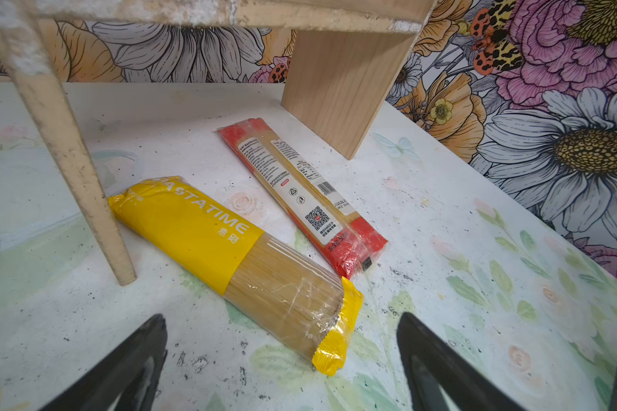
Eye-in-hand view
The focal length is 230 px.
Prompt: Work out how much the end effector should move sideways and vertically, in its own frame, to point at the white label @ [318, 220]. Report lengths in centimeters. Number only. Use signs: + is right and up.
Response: +4.6, -7.1

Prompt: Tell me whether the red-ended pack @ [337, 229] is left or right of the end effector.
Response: right

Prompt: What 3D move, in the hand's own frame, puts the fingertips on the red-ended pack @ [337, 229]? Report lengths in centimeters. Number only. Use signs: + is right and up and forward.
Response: +6.8, -7.7, +17.8

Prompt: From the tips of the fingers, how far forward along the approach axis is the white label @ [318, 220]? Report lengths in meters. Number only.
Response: 0.187

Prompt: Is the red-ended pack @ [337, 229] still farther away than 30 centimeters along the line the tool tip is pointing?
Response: no

